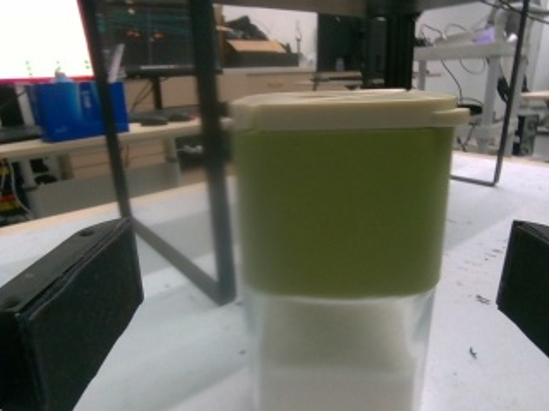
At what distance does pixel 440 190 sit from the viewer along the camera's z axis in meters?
0.094

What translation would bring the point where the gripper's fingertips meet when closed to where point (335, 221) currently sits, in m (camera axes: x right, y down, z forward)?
(0.004, -0.004, -0.018)

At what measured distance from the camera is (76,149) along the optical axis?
1.106m

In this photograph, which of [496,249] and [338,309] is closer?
[338,309]

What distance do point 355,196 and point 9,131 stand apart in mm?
1472

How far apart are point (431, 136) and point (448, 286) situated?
7.18 inches

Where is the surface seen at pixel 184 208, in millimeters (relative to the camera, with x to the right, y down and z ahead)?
(-96, 3, 398)

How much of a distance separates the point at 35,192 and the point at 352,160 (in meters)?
1.583

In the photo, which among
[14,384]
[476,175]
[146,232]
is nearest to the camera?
[14,384]

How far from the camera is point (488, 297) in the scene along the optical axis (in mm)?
224

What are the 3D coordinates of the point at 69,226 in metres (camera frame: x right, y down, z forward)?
(-0.202, 0.021, 0.368)

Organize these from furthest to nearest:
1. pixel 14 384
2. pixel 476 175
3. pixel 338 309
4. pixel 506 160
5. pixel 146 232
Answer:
pixel 506 160 > pixel 476 175 > pixel 146 232 > pixel 338 309 > pixel 14 384

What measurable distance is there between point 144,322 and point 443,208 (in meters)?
0.182

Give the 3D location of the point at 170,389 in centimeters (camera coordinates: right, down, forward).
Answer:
(-4.7, 8.4, 17.0)

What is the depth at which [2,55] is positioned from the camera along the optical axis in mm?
1291

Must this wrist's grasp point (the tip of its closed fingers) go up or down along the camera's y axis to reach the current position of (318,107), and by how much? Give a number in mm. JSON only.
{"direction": "up", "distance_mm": 31}

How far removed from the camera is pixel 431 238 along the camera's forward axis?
98 mm

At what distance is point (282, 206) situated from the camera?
3.79 inches

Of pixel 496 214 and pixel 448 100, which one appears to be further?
pixel 496 214

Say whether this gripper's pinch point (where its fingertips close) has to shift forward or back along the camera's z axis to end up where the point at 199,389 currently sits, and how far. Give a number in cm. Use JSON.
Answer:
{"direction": "forward", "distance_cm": 5.6}

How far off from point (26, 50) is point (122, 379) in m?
1.545

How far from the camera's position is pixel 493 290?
23.1 centimetres

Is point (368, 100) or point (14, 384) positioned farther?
point (368, 100)

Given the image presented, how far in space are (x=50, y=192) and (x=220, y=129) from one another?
1556 millimetres

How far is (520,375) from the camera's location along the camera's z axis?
0.546ft

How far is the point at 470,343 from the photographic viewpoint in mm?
188

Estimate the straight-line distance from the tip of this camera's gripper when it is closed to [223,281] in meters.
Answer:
0.122
